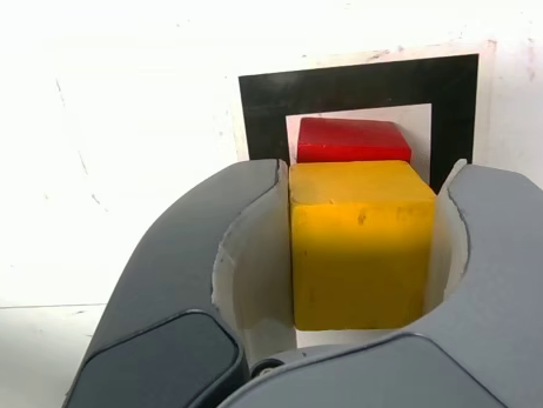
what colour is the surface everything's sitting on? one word White
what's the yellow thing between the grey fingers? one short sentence It's a yellow cube-shaped block.
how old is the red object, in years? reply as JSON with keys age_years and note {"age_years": null, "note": "can't tell the red object's age from a photo"}
Distance from the yellow cube at <360, 241> to pixel <409, 48>? Answer in mm. Tell me briefly. Around 102 millimetres, point to point.
